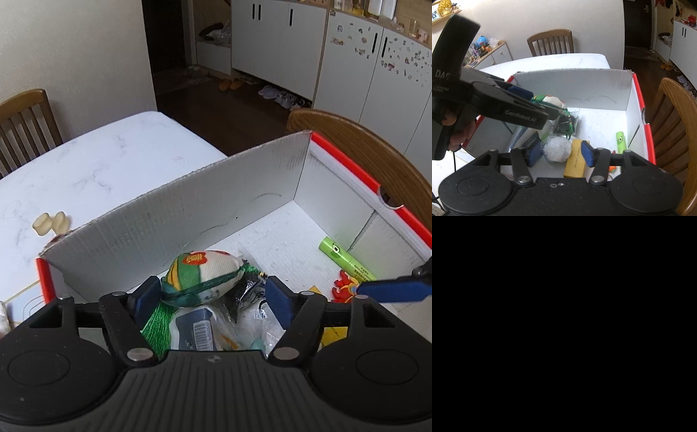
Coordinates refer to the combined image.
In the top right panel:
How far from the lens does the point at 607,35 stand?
103.2 centimetres

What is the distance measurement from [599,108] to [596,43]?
1.075 metres

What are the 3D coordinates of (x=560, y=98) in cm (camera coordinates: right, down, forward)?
(-1.0, -2.3, 30.9)

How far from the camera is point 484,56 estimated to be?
38.16 inches

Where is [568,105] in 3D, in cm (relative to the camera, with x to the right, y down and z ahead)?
(1.1, -0.7, 31.7)

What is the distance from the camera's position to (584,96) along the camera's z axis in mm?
288

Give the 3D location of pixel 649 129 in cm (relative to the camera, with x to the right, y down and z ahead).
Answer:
(10.5, 2.5, 12.6)

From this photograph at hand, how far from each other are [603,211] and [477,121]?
0.234 metres

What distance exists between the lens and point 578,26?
1021mm

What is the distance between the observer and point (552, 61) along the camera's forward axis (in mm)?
549

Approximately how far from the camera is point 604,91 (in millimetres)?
264

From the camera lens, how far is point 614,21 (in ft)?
2.982

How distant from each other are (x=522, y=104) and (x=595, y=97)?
0.192m

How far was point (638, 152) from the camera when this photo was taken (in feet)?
0.491

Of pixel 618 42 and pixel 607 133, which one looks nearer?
pixel 607 133

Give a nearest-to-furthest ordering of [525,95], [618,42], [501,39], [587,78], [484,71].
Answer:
[525,95] < [587,78] < [484,71] < [618,42] < [501,39]

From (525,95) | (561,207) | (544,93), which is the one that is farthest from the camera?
(544,93)

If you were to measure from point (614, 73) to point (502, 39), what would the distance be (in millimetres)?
1454

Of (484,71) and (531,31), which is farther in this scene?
(531,31)

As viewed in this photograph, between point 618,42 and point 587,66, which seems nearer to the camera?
point 587,66

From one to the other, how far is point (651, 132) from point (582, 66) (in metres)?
0.395

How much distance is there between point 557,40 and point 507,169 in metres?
1.205

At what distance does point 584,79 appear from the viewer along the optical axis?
10.03 inches
